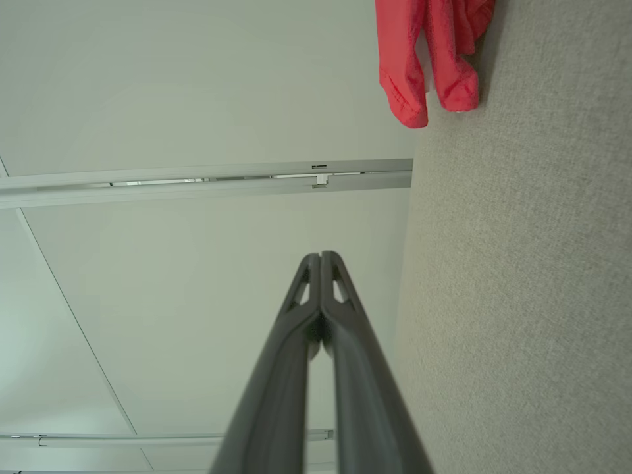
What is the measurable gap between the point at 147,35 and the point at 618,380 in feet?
2.223

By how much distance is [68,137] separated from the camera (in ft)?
1.845

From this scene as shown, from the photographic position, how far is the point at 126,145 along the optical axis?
58.0 centimetres

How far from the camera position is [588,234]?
13.7 cm

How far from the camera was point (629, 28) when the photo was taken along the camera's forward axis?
0.363 ft

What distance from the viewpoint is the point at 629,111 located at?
0.115m

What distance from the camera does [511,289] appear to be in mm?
190

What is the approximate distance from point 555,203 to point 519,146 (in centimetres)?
3.9

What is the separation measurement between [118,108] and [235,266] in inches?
14.48

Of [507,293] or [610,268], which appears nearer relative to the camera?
[610,268]

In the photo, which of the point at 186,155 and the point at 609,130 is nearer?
the point at 609,130

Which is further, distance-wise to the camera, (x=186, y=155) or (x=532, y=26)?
(x=186, y=155)

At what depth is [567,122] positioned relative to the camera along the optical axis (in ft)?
0.463

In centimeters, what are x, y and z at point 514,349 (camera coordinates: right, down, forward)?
(11.8, 6.7, 19.2)

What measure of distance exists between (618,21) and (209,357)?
90.7cm

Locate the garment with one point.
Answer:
(399, 59)

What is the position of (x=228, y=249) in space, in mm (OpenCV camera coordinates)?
(-186, 26, 690)

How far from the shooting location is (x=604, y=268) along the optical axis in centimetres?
13.3
